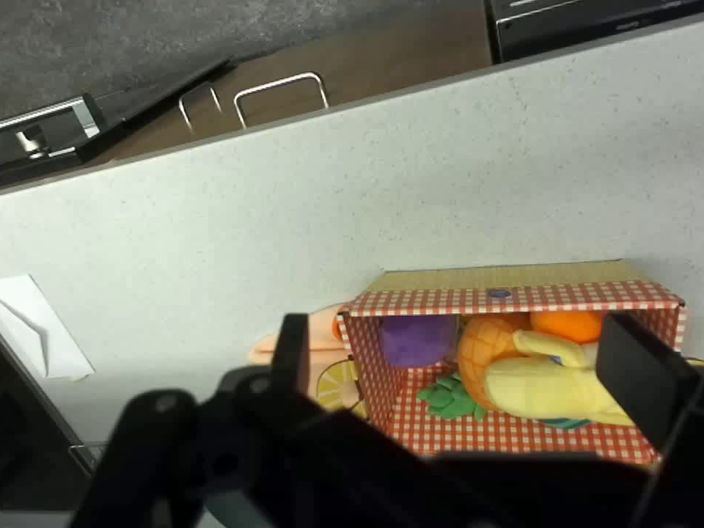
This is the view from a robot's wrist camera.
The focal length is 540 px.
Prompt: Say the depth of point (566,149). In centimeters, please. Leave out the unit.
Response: 45.3

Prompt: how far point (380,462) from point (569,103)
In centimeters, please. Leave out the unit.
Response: 41.6

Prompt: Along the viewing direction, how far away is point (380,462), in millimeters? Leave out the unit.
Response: 86

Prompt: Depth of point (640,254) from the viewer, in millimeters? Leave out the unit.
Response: 491

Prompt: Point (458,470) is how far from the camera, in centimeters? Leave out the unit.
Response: 9.2

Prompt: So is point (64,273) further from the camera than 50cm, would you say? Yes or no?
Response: yes

